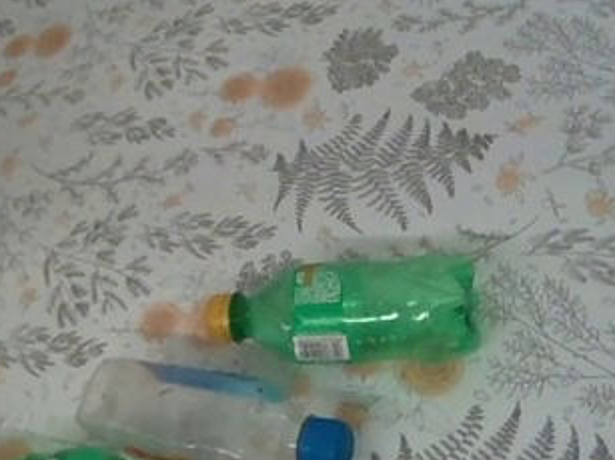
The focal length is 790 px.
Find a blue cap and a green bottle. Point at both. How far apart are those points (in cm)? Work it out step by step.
Blue cap: at (327, 443), depth ≈ 41.5 cm
Green bottle: at (407, 309), depth ≈ 42.5 cm
Difference across the image ≈ 8.2 cm
Depth difference = 42.5 − 41.5 = 1.0 cm
Straight-line distance = √(difference across the image² + depth difference²) = √(8.2² + 1.0²) = 8.3 cm
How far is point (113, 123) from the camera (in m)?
0.654
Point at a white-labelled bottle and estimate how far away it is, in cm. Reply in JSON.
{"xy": [225, 423], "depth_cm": 43.5}
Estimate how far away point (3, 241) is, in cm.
63.0
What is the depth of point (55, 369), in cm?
55.1
